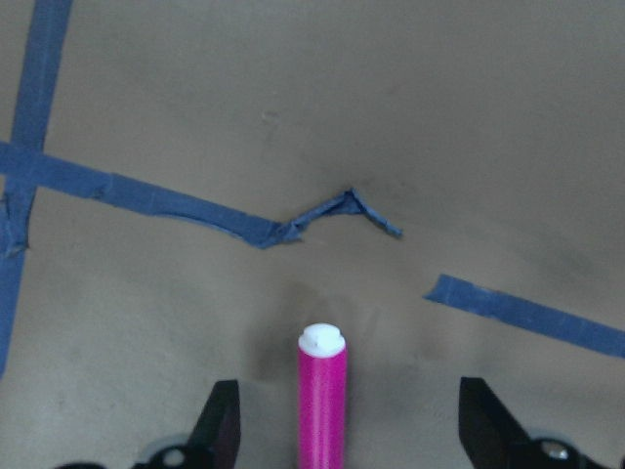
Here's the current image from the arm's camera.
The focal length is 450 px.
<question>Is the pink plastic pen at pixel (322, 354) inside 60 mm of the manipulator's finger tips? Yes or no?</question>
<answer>yes</answer>
